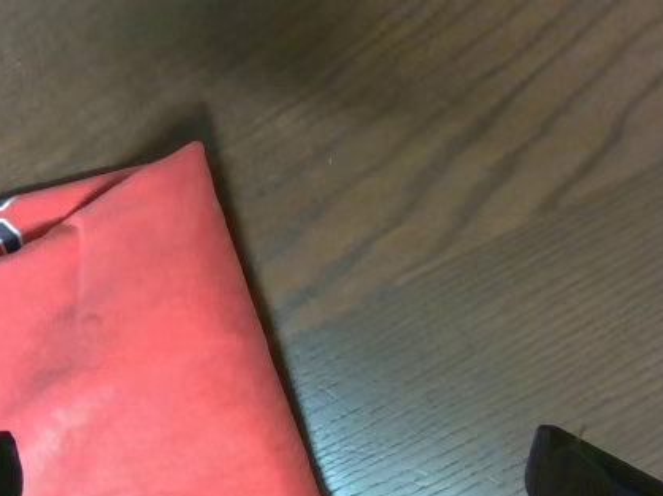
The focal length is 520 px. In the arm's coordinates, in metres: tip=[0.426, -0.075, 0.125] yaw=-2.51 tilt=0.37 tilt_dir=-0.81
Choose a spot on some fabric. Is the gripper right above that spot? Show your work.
Fabric: at (78, 341)
Spot straight below the gripper: (286, 342)
Gap right in the picture ≈ -0.079 m
Gap up in the picture ≈ 0.005 m
Picture right, in the arm's axes = (cos(yaw), sin(yaw)) = (cos(-2.51), sin(-2.51)) = (-0.807, -0.590)
Picture up, in the arm's axes = (-sin(yaw), cos(yaw)) = (0.590, -0.807)
Move = gap right × picture right + gap up × picture up = -0.079 × (-0.807, -0.590) + 0.005 × (0.590, -0.807) = (0.067, 0.043) m
Goal = tip + move = (0.426, -0.075) + (0.067, 0.043) = (0.493, -0.032) m
Length of the move = √(0.067² + 0.043²) = 0.080 m
Lined up (within 0.02 m)? 0.080 ≥ 0.02, so no
